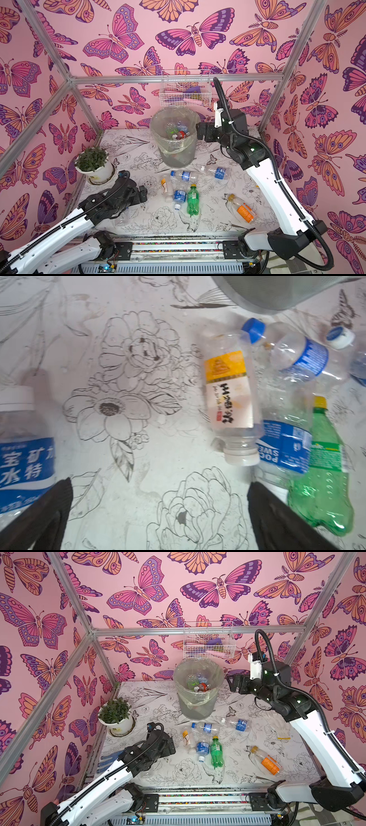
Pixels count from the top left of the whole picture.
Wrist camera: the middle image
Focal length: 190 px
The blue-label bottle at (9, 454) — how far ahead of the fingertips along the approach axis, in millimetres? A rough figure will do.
42
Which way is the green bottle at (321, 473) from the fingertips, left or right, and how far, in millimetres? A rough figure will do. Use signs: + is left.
-203
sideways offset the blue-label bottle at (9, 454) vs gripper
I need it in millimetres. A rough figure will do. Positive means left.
+114
